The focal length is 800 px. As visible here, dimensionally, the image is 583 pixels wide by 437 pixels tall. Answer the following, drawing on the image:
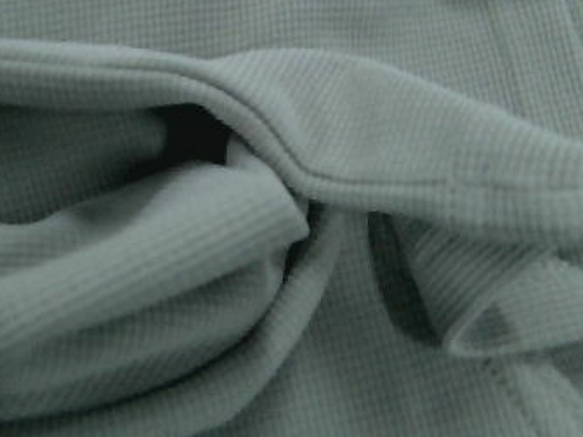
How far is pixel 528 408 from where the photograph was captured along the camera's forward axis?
0.199 m

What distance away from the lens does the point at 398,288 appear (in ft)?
0.660

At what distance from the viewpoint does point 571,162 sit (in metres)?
0.171

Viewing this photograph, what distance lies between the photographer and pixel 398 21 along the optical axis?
221mm

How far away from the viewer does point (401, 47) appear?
0.219 m

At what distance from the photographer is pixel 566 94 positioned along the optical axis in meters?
0.225

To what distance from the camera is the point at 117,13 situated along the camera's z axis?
20.8 centimetres

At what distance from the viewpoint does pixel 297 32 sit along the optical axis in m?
0.214

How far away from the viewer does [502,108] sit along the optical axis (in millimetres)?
219
